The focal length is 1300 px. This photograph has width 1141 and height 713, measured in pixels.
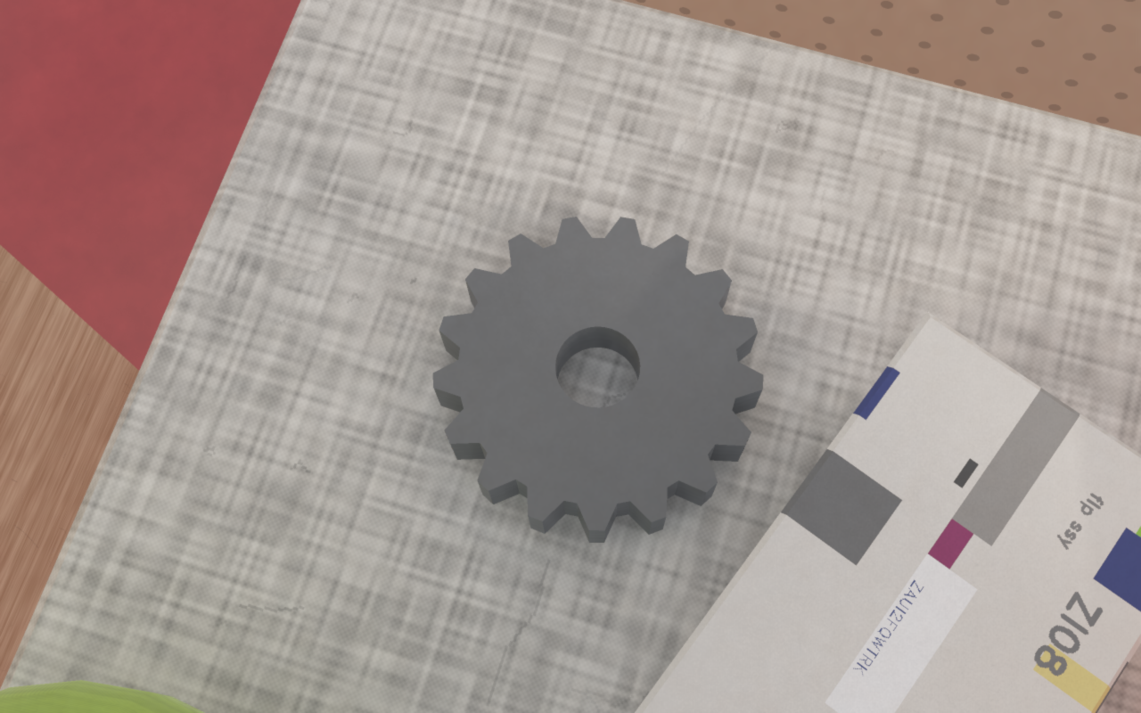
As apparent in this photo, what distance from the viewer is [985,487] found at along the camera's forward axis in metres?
0.16

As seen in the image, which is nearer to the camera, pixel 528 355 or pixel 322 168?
pixel 528 355

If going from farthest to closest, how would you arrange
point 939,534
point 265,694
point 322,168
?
point 322,168
point 265,694
point 939,534

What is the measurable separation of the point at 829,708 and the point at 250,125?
0.455 ft

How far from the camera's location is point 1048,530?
0.533 ft

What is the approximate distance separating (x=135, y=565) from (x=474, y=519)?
0.174ft

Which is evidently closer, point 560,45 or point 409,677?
point 409,677

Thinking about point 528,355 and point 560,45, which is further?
point 560,45

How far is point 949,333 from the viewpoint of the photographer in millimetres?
171

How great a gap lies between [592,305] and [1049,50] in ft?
1.06

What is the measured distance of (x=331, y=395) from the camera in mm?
210

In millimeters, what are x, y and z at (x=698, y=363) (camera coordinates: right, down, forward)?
(20, 1, 200)

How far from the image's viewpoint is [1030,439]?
0.545ft

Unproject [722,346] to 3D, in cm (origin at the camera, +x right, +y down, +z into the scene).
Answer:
(2.3, -0.2, 20.1)

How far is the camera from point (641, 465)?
195mm

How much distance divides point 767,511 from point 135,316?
38.50 inches

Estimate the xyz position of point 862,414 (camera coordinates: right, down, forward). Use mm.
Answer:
(38, 8, 168)

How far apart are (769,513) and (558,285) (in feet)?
0.16

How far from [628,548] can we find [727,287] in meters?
0.04

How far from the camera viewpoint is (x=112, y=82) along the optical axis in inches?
45.88

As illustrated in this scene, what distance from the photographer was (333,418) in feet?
0.69

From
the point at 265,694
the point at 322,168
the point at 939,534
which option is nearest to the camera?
the point at 939,534

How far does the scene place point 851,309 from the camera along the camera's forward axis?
0.21m
